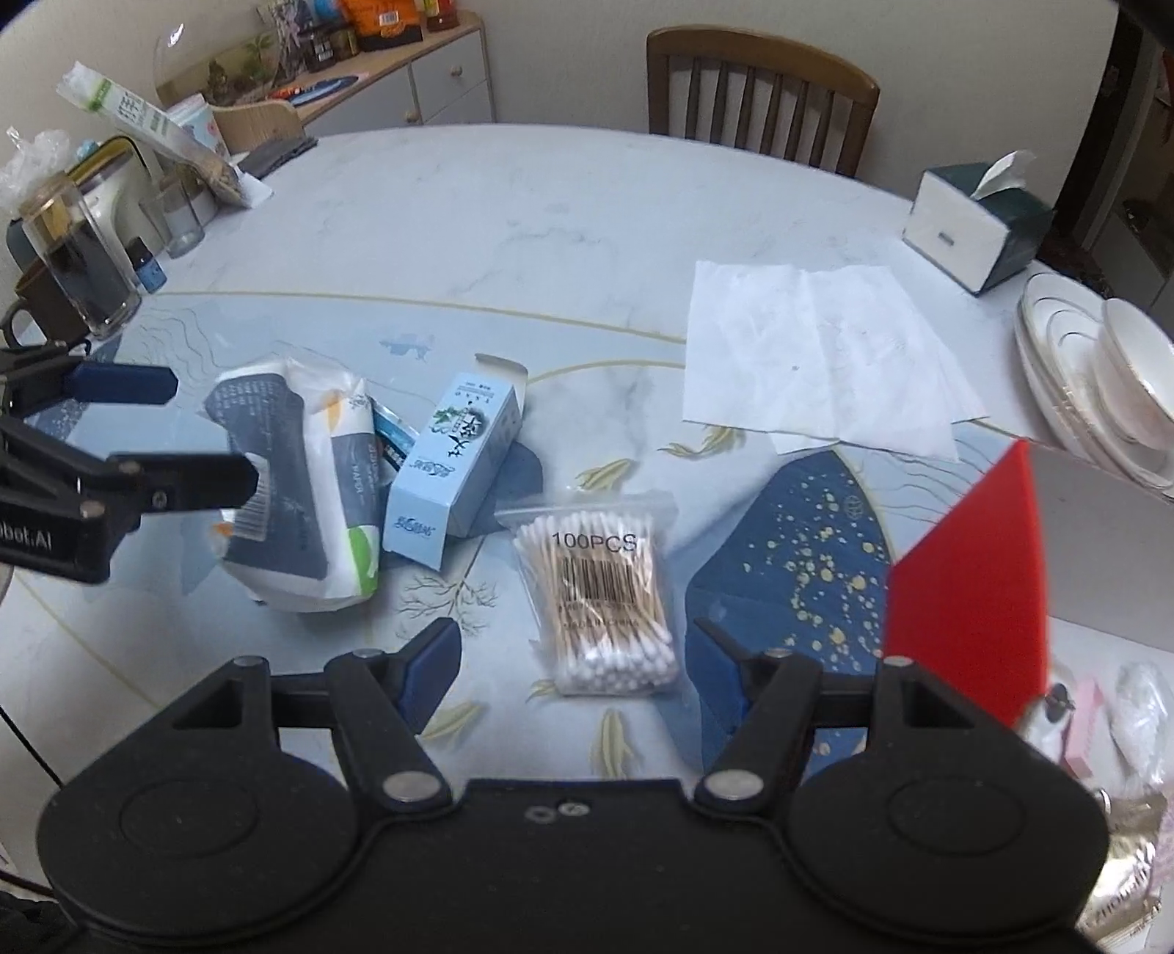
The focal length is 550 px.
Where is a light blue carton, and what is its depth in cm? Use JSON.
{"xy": [446, 475], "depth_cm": 22.2}
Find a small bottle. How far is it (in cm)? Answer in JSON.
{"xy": [148, 269], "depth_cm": 37.0}
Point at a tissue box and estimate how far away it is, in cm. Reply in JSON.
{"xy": [980, 243], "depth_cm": 28.7}
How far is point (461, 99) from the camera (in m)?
0.843
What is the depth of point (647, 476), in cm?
25.4
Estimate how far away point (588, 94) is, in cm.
90.4
